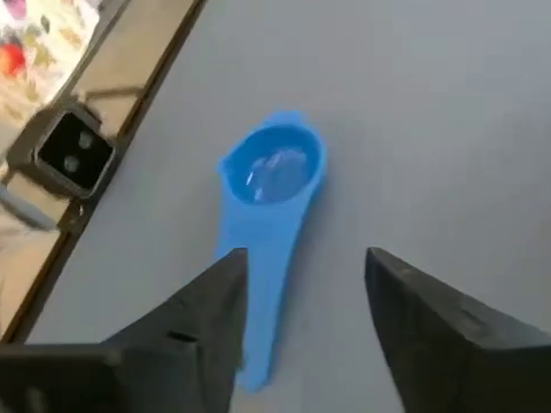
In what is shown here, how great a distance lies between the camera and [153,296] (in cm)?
22.0

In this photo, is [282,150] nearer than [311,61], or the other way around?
[282,150]

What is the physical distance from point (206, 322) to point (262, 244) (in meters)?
0.12

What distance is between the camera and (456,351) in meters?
0.07

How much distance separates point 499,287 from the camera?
0.530 feet

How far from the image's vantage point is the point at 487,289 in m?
0.16

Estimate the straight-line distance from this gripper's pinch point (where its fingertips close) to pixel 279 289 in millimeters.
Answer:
68

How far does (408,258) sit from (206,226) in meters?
0.12

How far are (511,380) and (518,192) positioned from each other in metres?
0.16

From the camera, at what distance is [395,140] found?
0.717 feet

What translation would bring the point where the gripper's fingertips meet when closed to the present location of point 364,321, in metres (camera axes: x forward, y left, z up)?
(0.065, -0.030, -0.035)

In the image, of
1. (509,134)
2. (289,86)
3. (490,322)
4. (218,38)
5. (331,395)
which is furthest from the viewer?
(218,38)

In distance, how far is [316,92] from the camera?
0.26 m

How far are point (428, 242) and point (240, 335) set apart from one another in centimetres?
12.3

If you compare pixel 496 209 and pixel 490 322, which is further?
pixel 496 209

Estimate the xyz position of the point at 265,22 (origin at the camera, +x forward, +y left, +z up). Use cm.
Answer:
(33.4, 0.9, 16.4)

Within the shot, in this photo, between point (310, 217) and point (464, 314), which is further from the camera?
point (310, 217)

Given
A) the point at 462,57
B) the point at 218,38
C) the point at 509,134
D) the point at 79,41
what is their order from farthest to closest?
the point at 79,41, the point at 218,38, the point at 462,57, the point at 509,134

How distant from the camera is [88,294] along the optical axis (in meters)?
0.24

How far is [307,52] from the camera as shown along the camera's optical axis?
29.0cm

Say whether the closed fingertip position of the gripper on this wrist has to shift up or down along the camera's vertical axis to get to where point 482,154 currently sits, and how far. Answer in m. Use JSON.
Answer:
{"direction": "up", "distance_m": 0.046}

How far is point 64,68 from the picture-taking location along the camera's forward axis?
290.5 centimetres

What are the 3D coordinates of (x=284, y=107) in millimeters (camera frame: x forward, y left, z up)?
(266, -6, 70)

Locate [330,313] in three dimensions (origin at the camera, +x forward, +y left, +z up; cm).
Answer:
(18.1, -2.6, -5.2)

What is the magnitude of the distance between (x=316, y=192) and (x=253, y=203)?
0.04m

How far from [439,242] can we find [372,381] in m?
0.07

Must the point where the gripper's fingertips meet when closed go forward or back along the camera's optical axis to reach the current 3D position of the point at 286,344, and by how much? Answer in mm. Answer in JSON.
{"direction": "forward", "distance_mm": 71}
